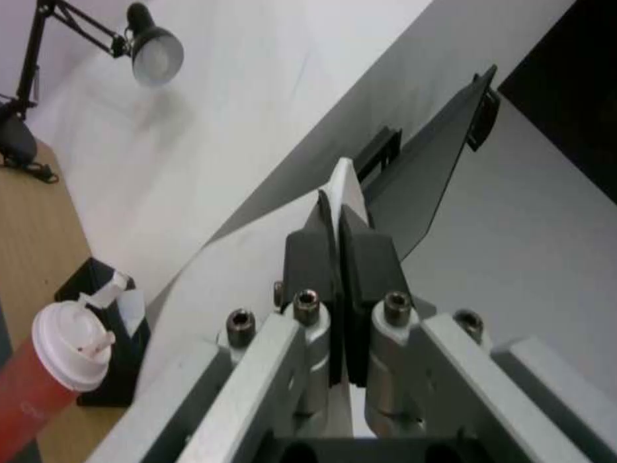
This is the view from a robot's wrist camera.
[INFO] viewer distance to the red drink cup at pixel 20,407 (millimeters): 341
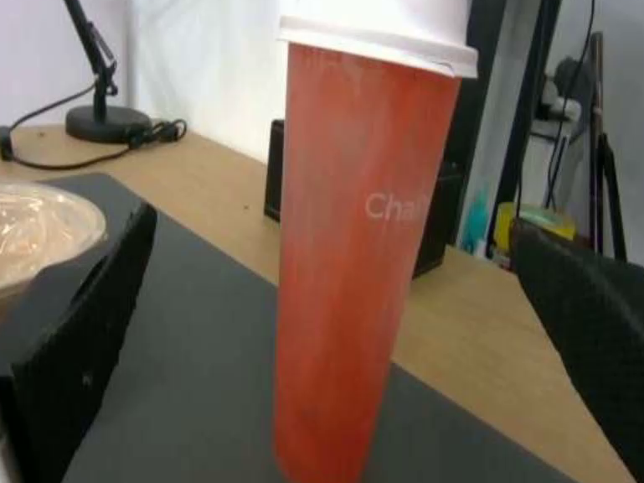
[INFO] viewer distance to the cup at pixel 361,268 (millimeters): 179
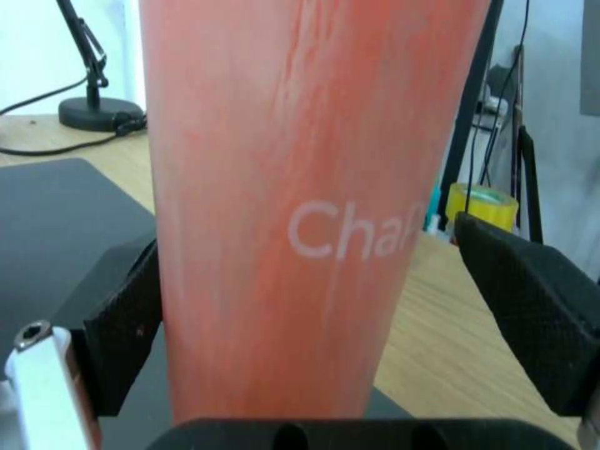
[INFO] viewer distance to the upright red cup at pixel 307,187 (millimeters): 55
